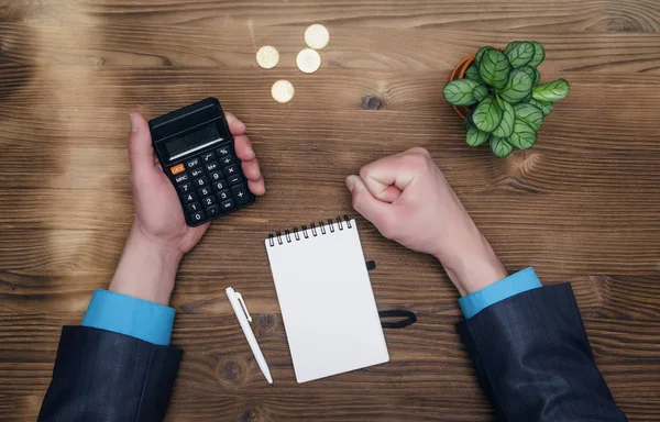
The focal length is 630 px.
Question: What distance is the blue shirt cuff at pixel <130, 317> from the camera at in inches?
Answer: 24.4 inches

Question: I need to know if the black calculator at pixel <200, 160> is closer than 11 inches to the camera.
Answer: No

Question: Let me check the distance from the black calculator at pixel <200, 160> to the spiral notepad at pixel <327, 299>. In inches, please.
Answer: 7.5 inches

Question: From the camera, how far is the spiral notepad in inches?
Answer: 25.8 inches

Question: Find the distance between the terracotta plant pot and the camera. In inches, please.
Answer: 24.4 inches

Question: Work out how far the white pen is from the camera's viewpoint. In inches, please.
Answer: 25.6 inches

